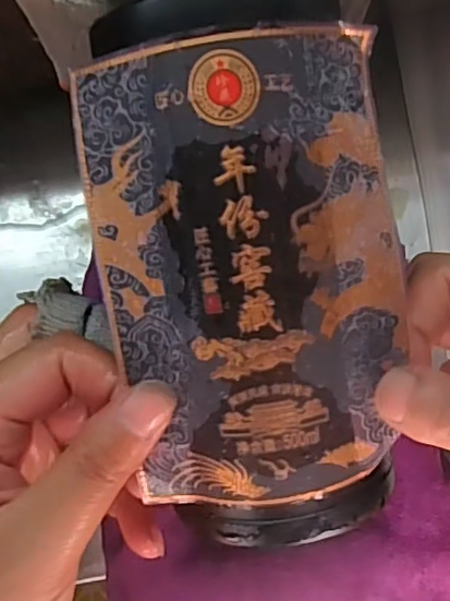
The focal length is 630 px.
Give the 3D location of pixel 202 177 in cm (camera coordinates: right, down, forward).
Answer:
(-0.6, -3.5, 17.6)

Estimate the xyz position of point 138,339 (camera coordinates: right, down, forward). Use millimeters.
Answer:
(-27, 12, 197)

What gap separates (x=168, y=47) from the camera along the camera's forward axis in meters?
0.172

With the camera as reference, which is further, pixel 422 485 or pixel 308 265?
pixel 422 485

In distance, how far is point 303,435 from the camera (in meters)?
0.189

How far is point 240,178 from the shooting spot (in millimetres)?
175

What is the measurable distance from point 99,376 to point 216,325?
0.145 ft

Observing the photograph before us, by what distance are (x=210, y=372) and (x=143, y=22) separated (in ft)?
0.343

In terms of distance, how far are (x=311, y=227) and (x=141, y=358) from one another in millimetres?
67

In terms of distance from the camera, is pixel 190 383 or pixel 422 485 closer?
pixel 190 383

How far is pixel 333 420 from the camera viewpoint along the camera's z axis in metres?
0.192

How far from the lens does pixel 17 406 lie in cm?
19.6

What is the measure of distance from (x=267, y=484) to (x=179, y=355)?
48 millimetres

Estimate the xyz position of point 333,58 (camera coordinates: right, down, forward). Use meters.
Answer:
(0.032, -0.071, 0.182)

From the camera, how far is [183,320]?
19.0 centimetres

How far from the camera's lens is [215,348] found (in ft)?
0.611

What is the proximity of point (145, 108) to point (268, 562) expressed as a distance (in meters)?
0.177

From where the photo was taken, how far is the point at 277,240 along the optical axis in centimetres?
17.9

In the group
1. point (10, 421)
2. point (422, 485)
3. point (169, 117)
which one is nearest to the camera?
point (169, 117)

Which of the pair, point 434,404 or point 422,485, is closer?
point 434,404

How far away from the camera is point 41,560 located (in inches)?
7.16

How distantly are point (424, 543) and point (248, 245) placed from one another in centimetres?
15.2

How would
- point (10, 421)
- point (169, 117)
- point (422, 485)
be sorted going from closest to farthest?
point (169, 117)
point (10, 421)
point (422, 485)
